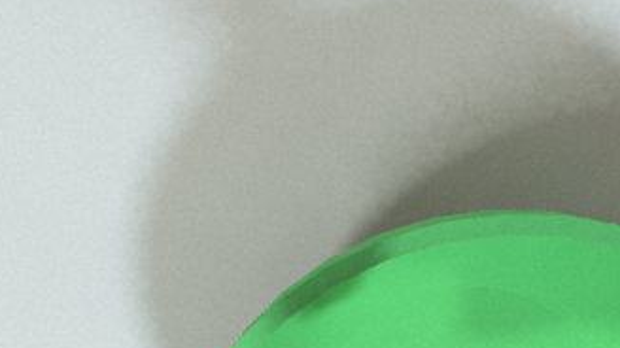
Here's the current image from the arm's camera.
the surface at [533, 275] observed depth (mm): 147
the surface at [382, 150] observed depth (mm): 148
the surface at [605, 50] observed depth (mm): 145
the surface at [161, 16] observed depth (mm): 141
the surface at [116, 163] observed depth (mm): 148
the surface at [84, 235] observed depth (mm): 151
